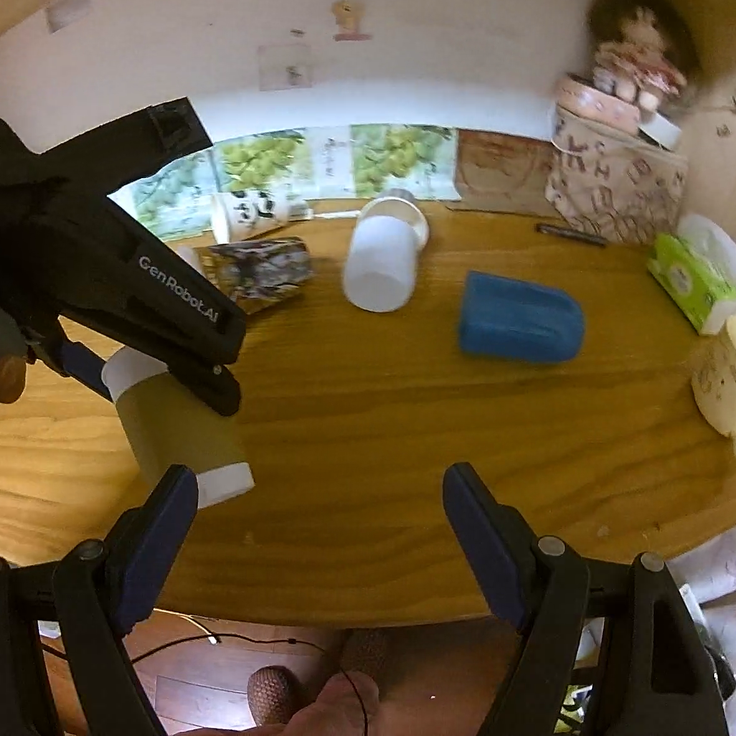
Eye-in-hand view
Input: Which way, right or left in the image, would the blue cup at pixel [518, 319] be shoved if the plain white cup at pixel [382, 266] were pushed straight into it?
Output: right
Input: To touch the blue cup at pixel [518, 319] and then the plain white cup at pixel [382, 266], should the gripper travel to the left or right?
Output: left
